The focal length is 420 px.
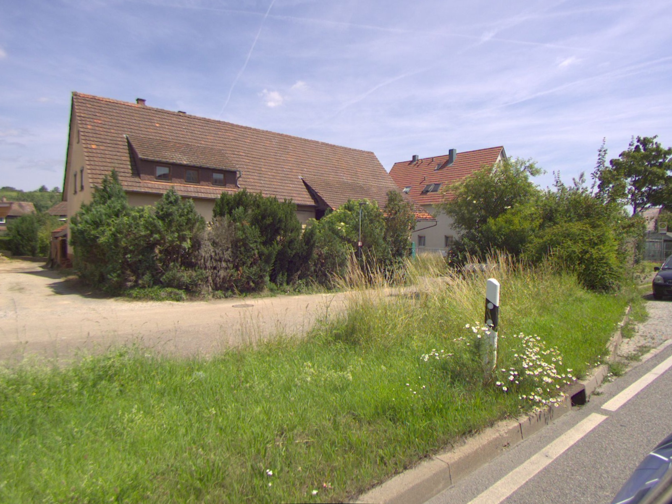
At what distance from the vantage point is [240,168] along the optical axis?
1084 inches

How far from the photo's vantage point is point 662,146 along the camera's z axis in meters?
24.5

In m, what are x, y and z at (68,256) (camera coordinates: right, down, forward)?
(-17.93, 0.29, 27.62)

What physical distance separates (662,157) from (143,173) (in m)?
29.9

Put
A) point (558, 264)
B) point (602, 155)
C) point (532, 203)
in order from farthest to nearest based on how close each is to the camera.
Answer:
point (532, 203), point (602, 155), point (558, 264)

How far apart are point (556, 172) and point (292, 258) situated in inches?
416

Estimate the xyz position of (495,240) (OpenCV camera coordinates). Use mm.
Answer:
(5957, -420, 15702)

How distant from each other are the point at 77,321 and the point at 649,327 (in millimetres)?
13748

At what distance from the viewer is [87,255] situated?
1904cm

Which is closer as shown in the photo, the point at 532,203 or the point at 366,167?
the point at 532,203

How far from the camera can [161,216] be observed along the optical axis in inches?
617

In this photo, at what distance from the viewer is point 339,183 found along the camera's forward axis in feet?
107

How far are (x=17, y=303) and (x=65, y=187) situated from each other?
1719 cm

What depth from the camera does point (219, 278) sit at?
16240mm

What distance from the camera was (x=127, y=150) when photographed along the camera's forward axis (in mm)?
23334

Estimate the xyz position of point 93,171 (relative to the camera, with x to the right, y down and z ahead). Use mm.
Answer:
(-12383, -3938, 20957)

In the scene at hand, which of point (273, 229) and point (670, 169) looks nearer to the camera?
point (273, 229)

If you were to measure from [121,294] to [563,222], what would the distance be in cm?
1551

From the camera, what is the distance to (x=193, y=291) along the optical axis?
15.5m

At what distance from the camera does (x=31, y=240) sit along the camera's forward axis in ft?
148

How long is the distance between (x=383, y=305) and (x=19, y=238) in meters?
51.4

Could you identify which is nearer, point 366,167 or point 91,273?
point 91,273

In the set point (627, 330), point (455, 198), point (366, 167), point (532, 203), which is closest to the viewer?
point (627, 330)
